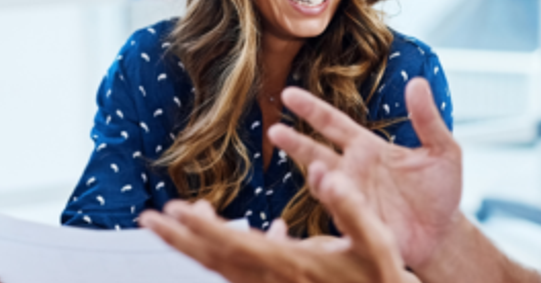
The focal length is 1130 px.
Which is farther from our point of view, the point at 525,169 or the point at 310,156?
the point at 525,169

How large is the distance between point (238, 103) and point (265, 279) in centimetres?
104

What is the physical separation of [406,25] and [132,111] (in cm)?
218

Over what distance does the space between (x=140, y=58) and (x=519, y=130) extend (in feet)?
7.87

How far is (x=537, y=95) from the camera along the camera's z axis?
13.6 ft

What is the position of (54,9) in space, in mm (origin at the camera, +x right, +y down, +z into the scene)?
(-612, -375, 3207)

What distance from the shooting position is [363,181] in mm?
1177

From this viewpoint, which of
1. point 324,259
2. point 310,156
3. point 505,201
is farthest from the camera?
point 505,201

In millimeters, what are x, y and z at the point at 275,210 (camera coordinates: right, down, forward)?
(9, 113, 1862)

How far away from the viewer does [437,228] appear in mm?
1204

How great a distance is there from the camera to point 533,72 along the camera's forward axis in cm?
414

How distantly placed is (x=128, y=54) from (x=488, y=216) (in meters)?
2.55

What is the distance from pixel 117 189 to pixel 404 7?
2304mm

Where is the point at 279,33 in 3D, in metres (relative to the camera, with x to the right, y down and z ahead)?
(0.02, -0.19, 1.98)

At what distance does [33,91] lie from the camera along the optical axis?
3.30m

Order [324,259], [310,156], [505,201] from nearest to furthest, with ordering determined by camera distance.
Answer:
[324,259], [310,156], [505,201]

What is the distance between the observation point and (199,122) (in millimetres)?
1872

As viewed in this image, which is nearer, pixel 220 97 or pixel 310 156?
pixel 310 156

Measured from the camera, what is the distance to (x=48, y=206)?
340 centimetres

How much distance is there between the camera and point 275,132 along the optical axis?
3.66ft

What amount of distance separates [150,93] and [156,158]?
11cm

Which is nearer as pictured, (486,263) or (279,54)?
(486,263)

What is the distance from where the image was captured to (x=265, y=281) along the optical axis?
2.79ft
